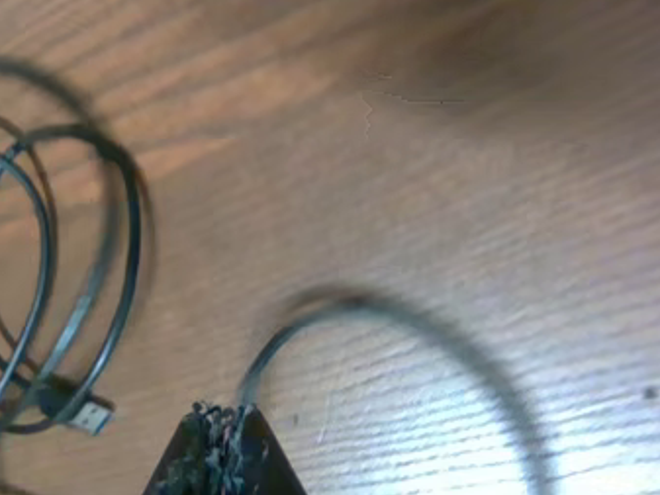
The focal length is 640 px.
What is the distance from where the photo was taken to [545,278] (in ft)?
0.680

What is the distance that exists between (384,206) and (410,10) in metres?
0.064

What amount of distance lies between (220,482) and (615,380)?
0.160 m

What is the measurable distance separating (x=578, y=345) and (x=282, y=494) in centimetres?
15.4

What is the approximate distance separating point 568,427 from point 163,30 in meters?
0.197

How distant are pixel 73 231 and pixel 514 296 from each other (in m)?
0.174

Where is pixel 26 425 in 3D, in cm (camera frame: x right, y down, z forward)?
(-14.0, 8.3, 27.5)

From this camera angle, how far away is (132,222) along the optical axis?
0.821 ft

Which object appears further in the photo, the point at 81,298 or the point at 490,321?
the point at 81,298

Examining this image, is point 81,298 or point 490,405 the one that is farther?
point 81,298

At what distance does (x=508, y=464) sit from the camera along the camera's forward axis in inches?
8.46

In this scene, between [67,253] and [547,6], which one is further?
[67,253]

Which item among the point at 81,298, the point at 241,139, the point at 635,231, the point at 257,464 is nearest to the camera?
the point at 257,464

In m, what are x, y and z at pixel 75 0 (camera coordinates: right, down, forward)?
(-0.107, -0.105, 0.251)

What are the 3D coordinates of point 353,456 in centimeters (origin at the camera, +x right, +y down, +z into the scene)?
(0.7, 7.3, 22.9)

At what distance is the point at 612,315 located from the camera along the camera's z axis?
203 mm

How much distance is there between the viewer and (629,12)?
0.196 m

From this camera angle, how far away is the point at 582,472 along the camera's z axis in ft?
0.684

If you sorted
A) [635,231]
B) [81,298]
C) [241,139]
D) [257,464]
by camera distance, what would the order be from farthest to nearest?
1. [81,298]
2. [241,139]
3. [635,231]
4. [257,464]

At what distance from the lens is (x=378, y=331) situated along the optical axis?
22.3 centimetres

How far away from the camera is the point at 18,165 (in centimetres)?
26.5

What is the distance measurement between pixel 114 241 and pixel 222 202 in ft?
0.173

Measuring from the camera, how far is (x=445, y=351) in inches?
8.57
